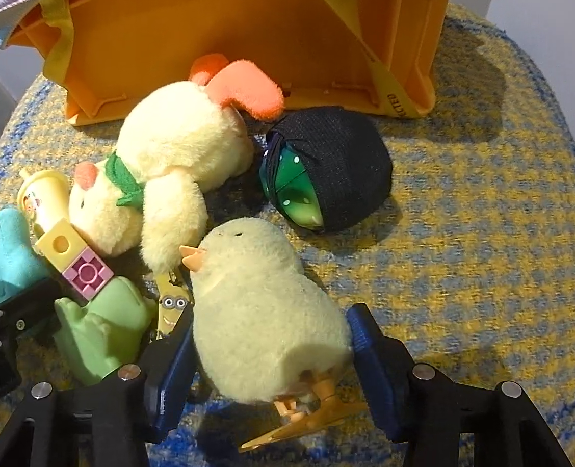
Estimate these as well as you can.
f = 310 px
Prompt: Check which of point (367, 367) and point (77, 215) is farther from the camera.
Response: Point (77, 215).

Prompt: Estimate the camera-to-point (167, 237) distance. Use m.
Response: About 0.13 m.

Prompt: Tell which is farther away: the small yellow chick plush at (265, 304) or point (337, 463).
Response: Point (337, 463).

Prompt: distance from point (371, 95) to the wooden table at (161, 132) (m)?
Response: I can't see the wooden table here.

